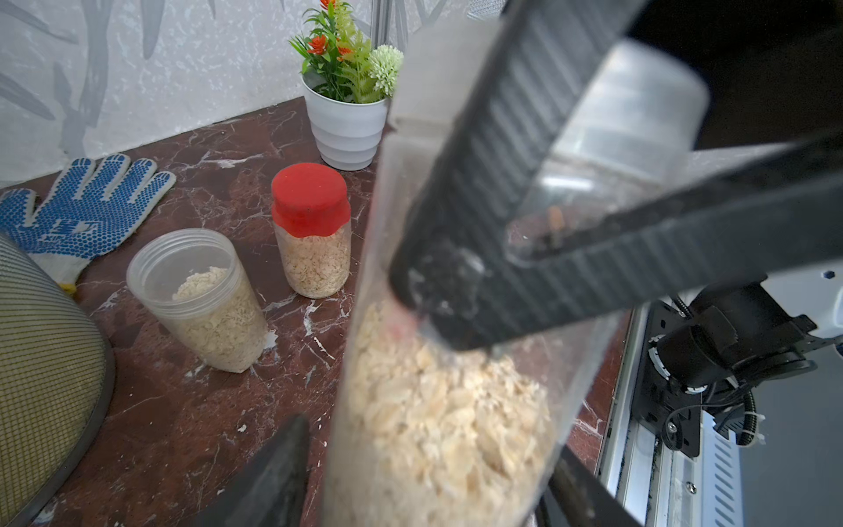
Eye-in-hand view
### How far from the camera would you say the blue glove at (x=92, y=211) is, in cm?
35.3cm

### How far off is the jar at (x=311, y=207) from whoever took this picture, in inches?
10.0in

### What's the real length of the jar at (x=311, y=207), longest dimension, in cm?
13.5cm

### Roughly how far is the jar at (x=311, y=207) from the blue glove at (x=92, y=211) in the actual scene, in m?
0.315m

